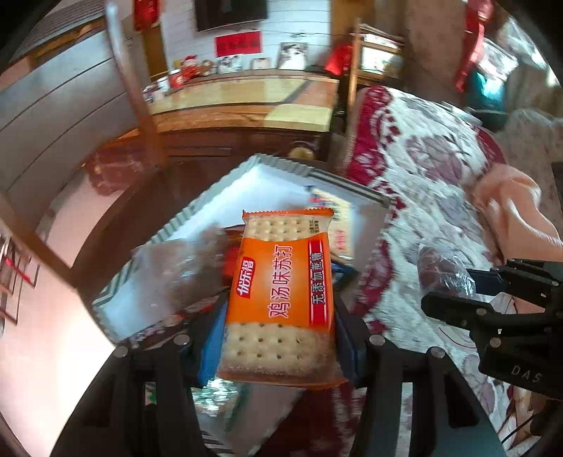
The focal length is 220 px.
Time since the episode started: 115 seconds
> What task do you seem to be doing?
Moving packaged snacks into or out of a tray
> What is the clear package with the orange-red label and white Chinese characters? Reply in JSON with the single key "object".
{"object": "pack of round crackers or biscuits"}
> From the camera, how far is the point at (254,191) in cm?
Estimated at 31.5 centimetres.
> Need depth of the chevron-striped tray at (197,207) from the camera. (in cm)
The chevron-striped tray at (197,207) sits about 27.1 centimetres away.
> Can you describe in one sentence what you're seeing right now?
My black gripper is holding a pack of round beige crackers or biscuits with an orange-red label above a pale tray of packaged items, with a floral-patterned cloth, another black robot arm and a wooden counter also in view.
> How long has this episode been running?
115 seconds
